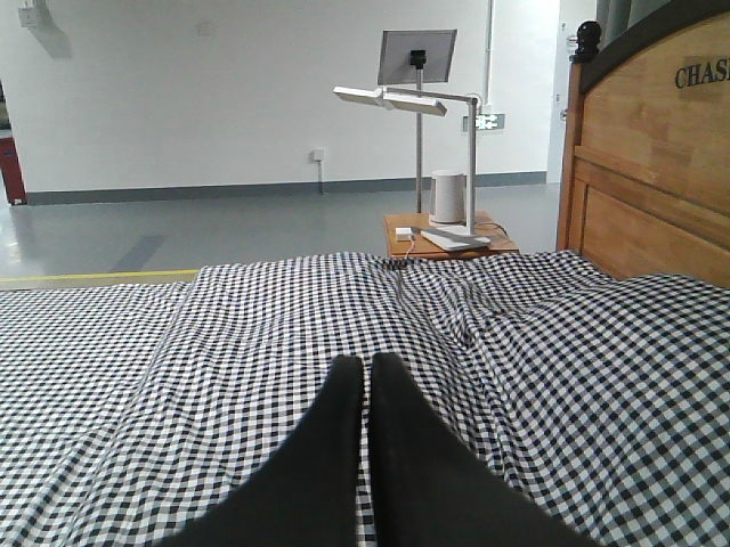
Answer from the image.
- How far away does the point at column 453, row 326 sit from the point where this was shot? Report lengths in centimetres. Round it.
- around 112 centimetres
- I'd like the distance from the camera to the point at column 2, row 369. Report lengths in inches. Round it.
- around 44 inches
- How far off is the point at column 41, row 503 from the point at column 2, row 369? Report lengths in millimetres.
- around 460 millimetres
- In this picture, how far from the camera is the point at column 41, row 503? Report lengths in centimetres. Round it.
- around 75 centimetres
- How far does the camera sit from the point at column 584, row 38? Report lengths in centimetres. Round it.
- around 126 centimetres
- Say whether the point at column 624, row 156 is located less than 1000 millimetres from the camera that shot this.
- no
